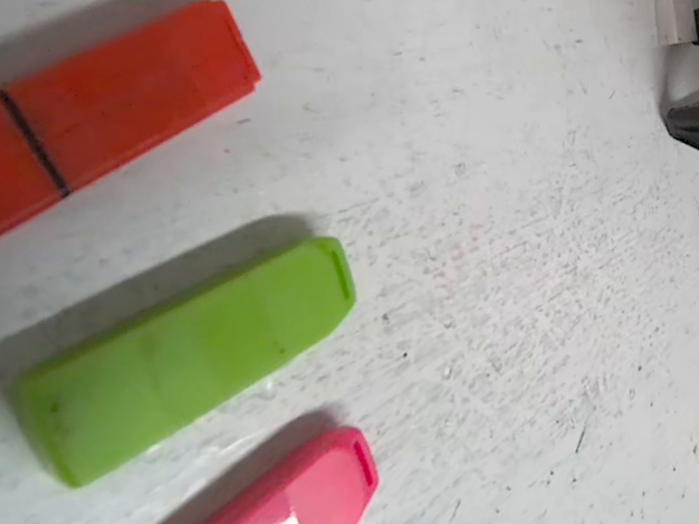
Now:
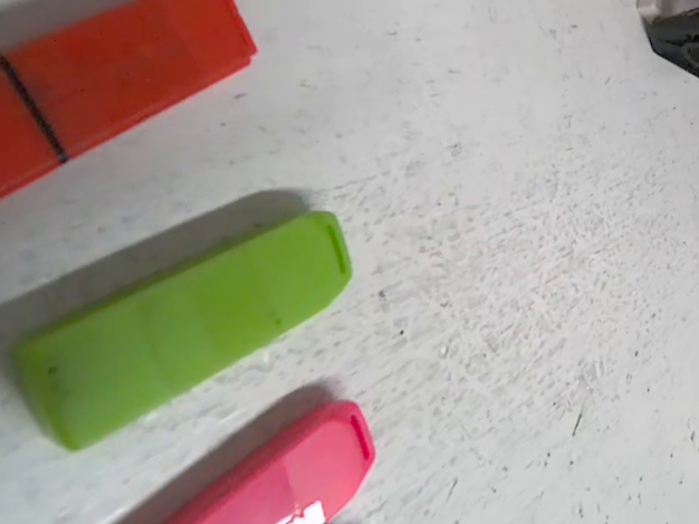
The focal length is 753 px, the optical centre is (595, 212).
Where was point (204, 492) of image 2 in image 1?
[207, 523]
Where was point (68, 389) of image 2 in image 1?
[70, 425]
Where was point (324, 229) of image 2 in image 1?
[328, 255]
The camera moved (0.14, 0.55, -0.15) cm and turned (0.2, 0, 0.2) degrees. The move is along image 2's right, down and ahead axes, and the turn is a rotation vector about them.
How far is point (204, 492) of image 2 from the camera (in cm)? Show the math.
Same point in image 1: (207, 523)
Lens distortion: small, but non-square pixels can throw off triangulation
Estimated depth: about 13.9 cm
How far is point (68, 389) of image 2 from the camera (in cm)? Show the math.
Same point in image 1: (70, 425)
Lens distortion: small, but non-square pixels can throw off triangulation
Estimated depth: about 11.4 cm
